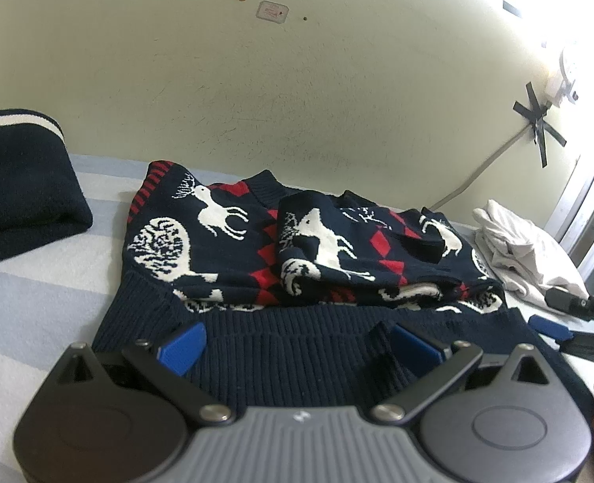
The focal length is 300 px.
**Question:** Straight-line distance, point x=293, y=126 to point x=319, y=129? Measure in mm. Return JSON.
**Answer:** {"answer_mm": 34}

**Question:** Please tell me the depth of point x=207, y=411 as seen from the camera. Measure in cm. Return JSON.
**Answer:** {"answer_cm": 5.8}

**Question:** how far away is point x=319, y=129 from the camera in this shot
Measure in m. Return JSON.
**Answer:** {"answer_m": 0.367}

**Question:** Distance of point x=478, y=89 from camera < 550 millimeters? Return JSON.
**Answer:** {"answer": true}

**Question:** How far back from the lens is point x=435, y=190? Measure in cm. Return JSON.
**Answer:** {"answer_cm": 44.6}

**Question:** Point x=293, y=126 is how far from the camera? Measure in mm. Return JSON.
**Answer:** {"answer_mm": 360}

